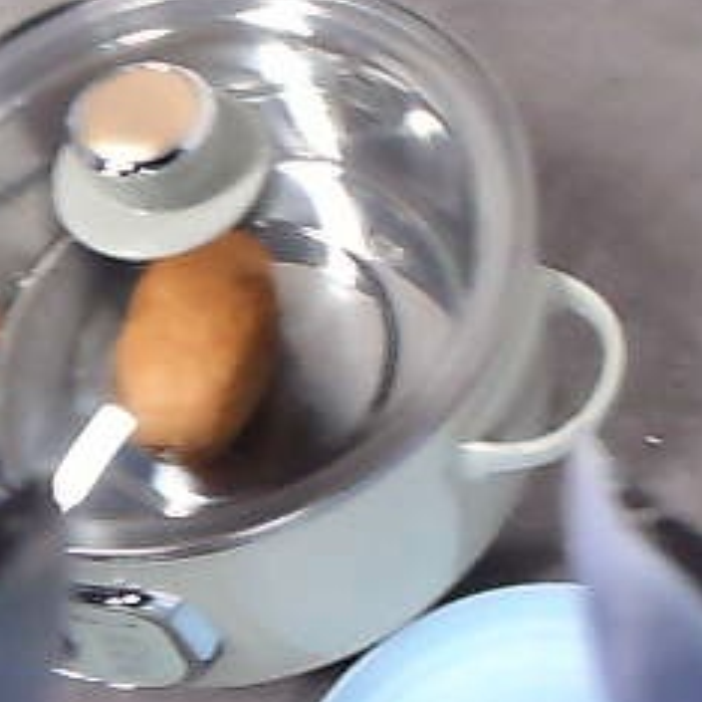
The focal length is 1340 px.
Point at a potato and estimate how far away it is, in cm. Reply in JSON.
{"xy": [198, 342], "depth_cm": 46.2}
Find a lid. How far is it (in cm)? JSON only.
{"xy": [177, 109], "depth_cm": 40.3}
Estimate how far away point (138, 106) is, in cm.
40.6
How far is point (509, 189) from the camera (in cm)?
44.2
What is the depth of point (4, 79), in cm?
50.1
